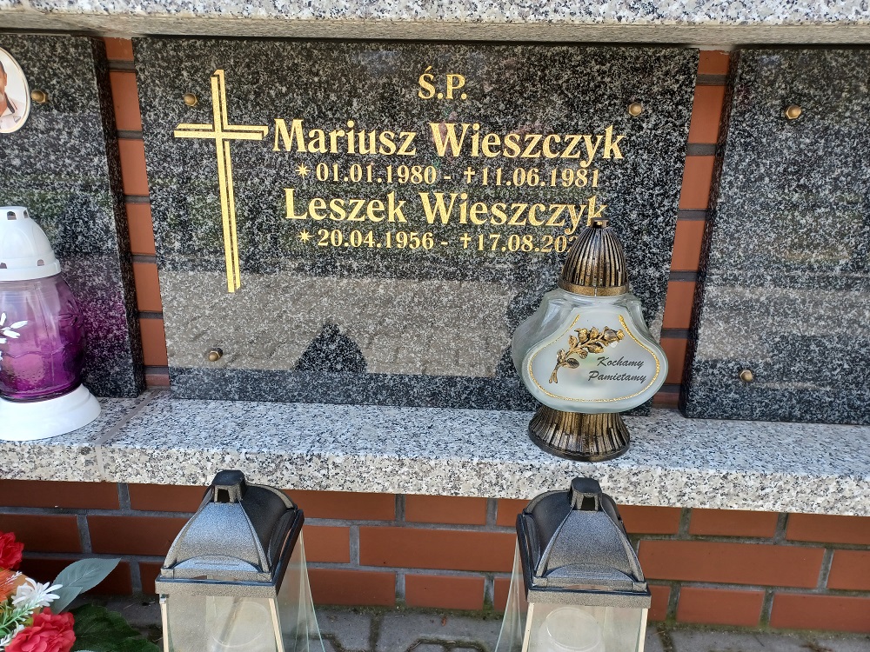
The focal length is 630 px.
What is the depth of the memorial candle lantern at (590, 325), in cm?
69.0
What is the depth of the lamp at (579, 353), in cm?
69.0
